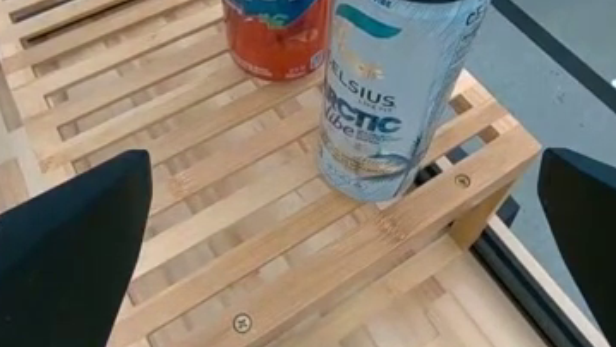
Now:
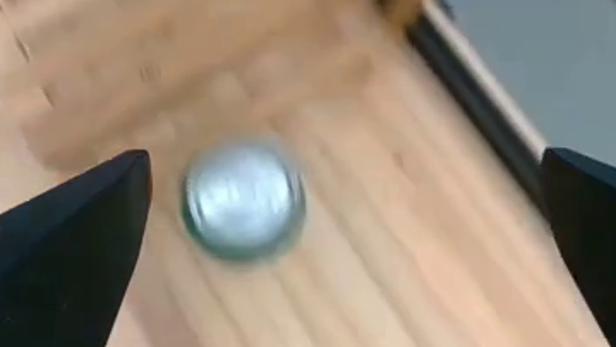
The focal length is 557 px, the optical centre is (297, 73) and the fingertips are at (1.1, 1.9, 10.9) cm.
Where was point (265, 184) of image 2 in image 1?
out of view
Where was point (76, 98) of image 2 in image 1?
out of view
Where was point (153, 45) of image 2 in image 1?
[243, 292]
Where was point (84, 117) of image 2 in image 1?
out of view
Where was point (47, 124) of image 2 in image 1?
out of view
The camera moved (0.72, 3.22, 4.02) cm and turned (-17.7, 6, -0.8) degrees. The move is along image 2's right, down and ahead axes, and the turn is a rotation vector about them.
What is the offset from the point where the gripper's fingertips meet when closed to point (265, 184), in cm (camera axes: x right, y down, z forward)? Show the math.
In image 1: out of view, so can't triangulate
Depth ≈ 27.2 cm
Right of the camera = (x − centre x) × depth / focal length = (265 − 297) × 27.2 / 557 = -1.6 cm
Down from the camera = (y − centre y) × depth / focal length = (184 − 73) × 27.2 / 557 = 5.4 cm
From the fingertips = (right, down, depth) − fingertips = (-1.6, 5.4, 27.2) − (1.1, 1.9, 10.9) = (-2.7, 3.5, 16.3) cm
Between the fingers? no
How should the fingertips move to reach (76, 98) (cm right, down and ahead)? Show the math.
In image 1: out of view, so can't triangulate
Depth ≈ 23.2 cm
Right of the camera = (x − centre x) × depth / focal length = (76 − 297) × 23.2 / 557 = -9.2 cm
Down from the camera = (y − centre y) × depth / focal length = (98 − 73) × 23.2 / 557 = 1.0 cm
From the fingertips = (right, down, depth) − fingertips = (-9.2, 1.0, 23.2) − (1.1, 1.9, 10.9) = (-10.3, -0.9, 12.3) cm
Between the fingers? no
